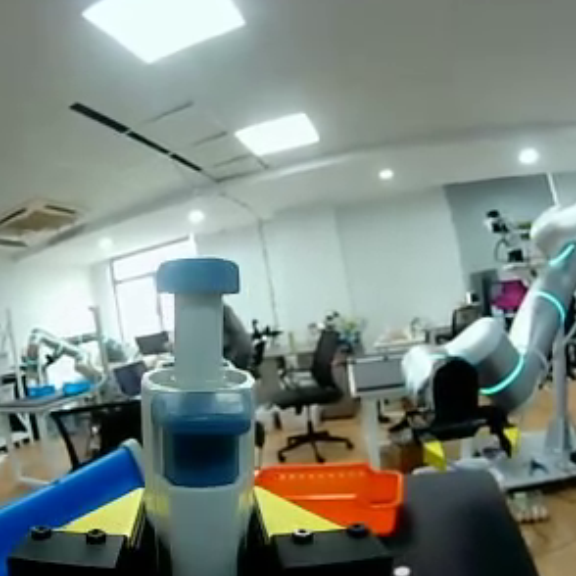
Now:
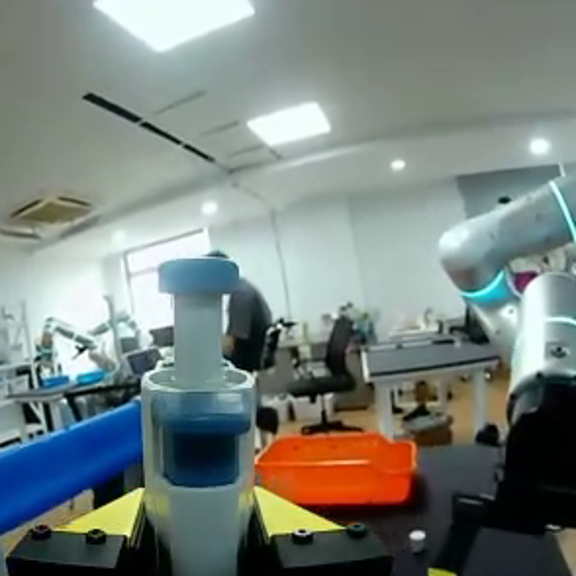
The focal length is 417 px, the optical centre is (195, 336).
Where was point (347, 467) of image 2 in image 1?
[333, 500]
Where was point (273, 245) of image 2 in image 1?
[260, 253]
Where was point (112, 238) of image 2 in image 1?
[98, 245]
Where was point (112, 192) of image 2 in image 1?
[99, 201]
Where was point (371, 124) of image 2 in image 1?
[360, 134]
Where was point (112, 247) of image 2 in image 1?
[98, 255]
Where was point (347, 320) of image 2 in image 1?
[334, 331]
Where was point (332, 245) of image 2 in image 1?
[318, 254]
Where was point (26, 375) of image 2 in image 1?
[12, 383]
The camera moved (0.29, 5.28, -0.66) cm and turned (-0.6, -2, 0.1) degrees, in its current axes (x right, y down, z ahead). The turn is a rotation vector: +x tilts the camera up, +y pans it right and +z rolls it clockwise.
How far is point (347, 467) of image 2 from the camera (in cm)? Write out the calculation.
Match in image 1: (333, 500)
Lens distortion: too large to triangulate
Depth ≈ 64.3 cm
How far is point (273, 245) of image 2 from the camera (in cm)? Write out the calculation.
Match in image 1: (260, 253)
Lens distortion: small
Corrected for the turn = (260, 253) rotated by (0.6, 2, -0.1) degrees = (275, 248)
Shift in y = 248 − 245 = 3 px, too small to triangulate
Depth ≈ 554.0 cm
